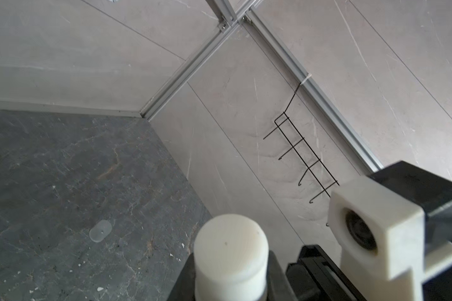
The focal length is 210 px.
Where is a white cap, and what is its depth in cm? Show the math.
Position in the image: (229, 254)
Edges: (196, 273), (266, 273)
Span in pixels = 266 - 196 = 70 px
Real span ≈ 2.1 cm
Distance = focal length × real span / span in pixels = 210 × 2.1 / 70 = 6.3 cm
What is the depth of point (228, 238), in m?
0.069
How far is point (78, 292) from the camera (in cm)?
30.4
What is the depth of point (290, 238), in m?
0.685
